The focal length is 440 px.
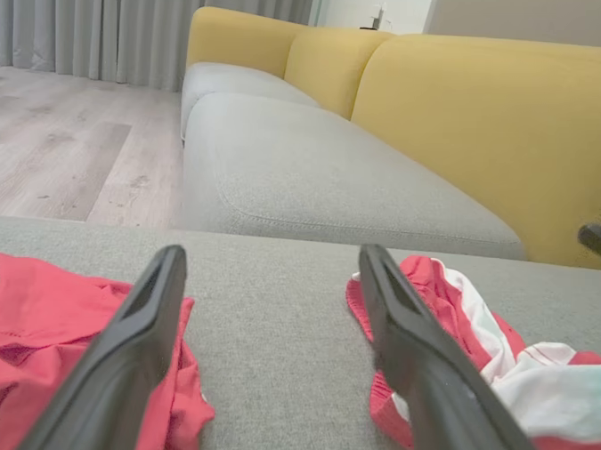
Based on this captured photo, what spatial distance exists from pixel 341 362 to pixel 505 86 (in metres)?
0.867

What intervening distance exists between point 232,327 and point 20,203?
46.19 inches

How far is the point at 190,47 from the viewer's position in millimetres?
2672

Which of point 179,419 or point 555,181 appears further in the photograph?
point 555,181

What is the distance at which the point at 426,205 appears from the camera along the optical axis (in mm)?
757

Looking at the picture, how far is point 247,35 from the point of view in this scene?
8.686ft

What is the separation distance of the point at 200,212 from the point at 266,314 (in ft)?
1.420

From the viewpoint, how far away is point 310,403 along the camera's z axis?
25.1 cm

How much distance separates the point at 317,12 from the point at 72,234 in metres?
3.380

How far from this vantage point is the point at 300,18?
350.8cm

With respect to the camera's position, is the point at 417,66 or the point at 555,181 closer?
the point at 555,181

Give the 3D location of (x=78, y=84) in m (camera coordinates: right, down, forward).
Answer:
(-1.557, -0.995, 2.952)

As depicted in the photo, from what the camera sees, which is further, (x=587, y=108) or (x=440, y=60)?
(x=440, y=60)

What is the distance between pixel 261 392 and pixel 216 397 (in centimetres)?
2.6

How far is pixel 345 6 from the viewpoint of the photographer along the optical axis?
9.123 feet

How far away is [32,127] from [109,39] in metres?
1.687

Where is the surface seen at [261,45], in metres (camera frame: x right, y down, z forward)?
(-0.243, -1.108, 2.679)

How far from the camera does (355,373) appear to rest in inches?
11.07

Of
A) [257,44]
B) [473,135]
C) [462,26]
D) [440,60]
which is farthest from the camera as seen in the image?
[257,44]

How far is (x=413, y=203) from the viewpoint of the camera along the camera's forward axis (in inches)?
29.71

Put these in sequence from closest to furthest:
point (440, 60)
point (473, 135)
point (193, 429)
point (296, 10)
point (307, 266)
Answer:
point (193, 429) < point (307, 266) < point (473, 135) < point (440, 60) < point (296, 10)

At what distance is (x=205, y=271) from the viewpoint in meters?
0.363

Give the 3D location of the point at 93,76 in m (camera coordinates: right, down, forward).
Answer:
(-1.598, -1.145, 3.247)
